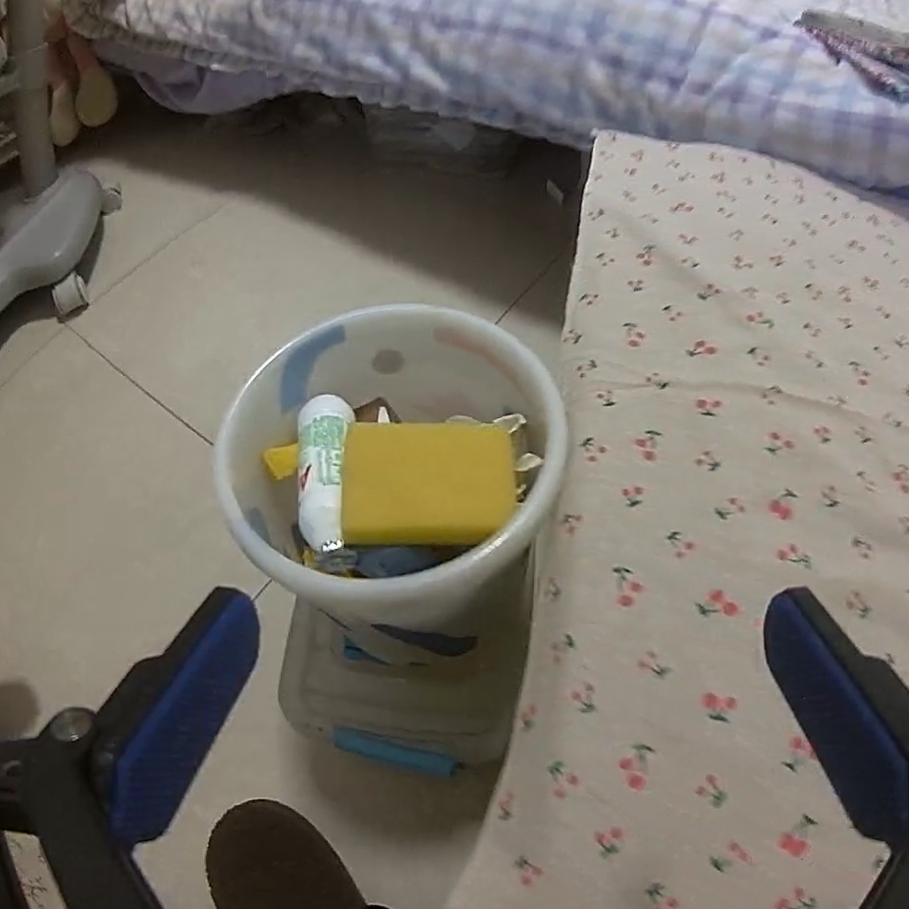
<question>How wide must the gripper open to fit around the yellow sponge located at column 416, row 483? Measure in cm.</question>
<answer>8.4 centimeters.</answer>
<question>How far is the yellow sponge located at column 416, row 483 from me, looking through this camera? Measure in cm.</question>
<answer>28.9 centimeters.</answer>
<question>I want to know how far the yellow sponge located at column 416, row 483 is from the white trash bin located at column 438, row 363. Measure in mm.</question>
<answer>114 millimeters.</answer>
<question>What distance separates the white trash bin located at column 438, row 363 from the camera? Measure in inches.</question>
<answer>15.0 inches.</answer>
